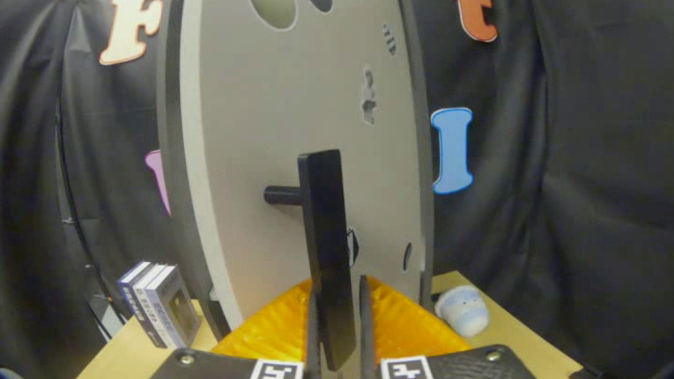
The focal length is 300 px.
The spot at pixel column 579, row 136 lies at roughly 76.1 centimeters from the camera.
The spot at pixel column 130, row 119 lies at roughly 72.9 centimeters from the camera.
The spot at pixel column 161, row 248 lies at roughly 83.1 centimeters from the camera.
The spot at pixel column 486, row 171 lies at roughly 93.0 centimeters from the camera.
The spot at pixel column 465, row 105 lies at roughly 85.9 centimeters from the camera.
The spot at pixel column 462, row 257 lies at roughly 102.4 centimeters from the camera.
